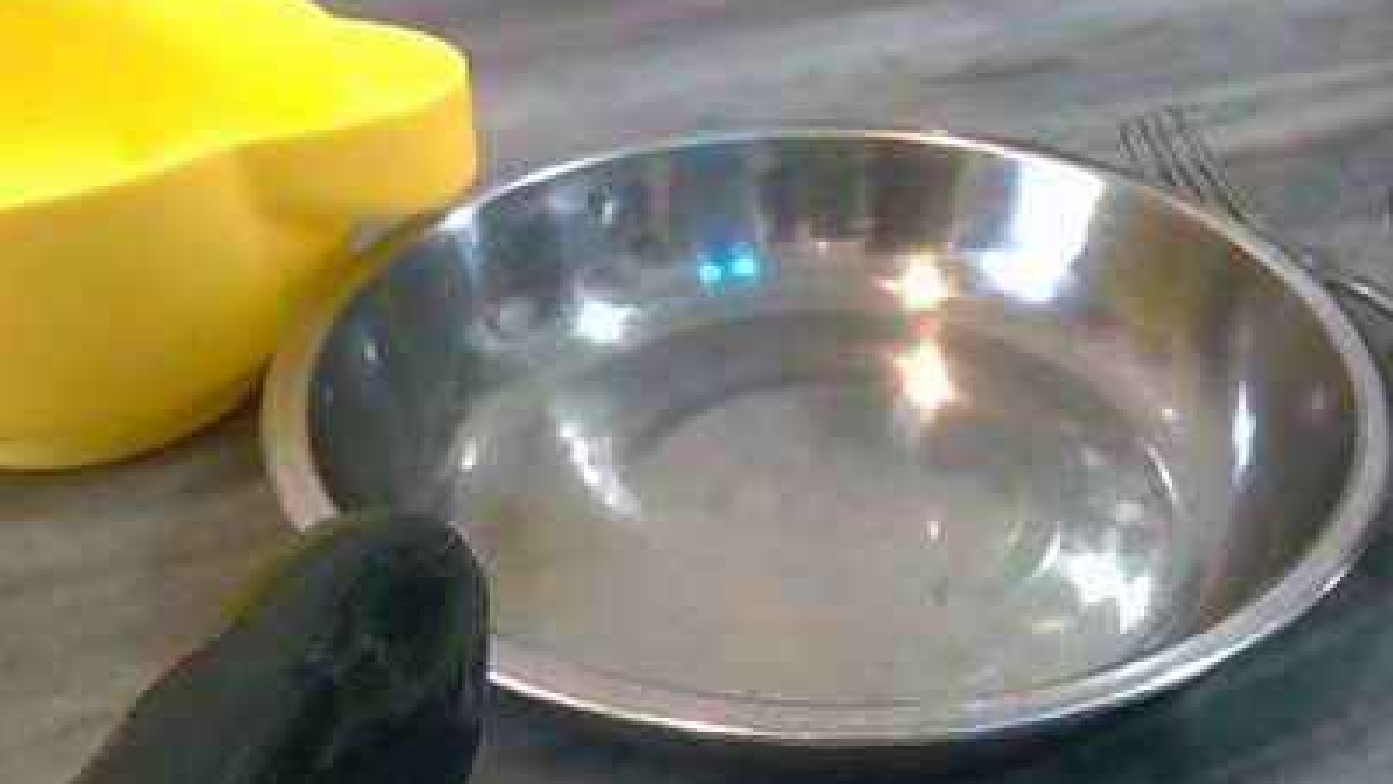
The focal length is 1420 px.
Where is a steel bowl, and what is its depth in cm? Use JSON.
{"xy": [838, 432], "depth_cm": 24.0}
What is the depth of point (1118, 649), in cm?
20.0
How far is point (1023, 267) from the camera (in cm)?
25.9
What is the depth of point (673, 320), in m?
0.25
